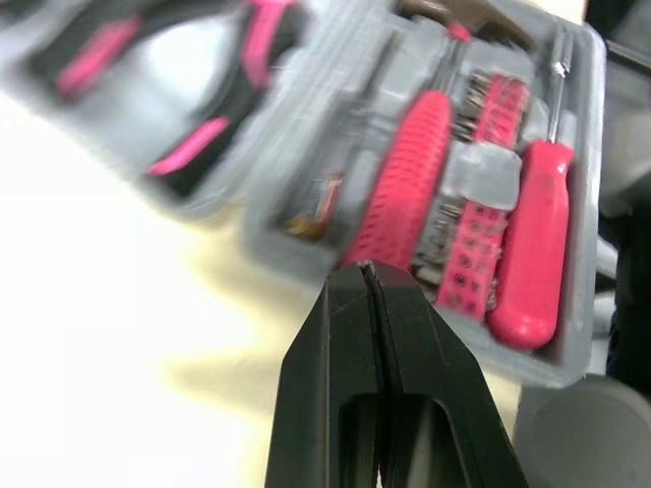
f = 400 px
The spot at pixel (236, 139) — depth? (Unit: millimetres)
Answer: About 154 mm from the camera.
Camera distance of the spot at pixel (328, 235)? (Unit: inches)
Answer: The camera is 5.4 in from the spot at pixel (328, 235).
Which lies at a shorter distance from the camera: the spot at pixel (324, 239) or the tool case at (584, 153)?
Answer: That's the spot at pixel (324, 239).
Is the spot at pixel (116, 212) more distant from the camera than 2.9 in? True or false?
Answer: True
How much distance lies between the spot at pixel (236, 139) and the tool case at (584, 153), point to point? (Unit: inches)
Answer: They're about 5.6 in apart.
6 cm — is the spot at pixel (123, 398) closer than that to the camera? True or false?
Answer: False
